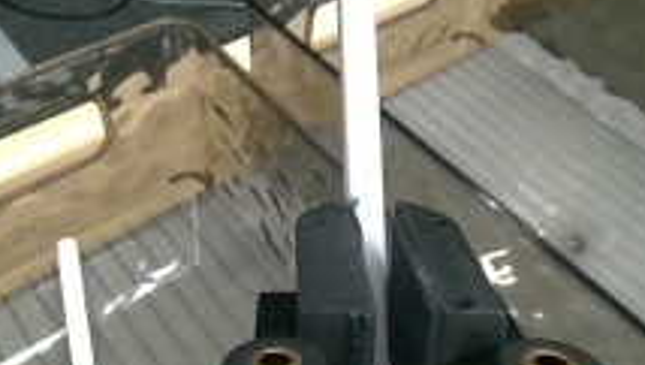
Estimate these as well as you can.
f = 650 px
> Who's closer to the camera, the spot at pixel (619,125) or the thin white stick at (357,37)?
thin white stick at (357,37)
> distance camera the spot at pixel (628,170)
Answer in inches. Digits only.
11.8
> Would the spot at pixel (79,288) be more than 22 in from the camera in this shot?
no
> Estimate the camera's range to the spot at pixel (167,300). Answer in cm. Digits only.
23.5
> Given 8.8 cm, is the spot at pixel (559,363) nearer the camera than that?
yes
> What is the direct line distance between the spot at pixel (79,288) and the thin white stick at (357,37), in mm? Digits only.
154
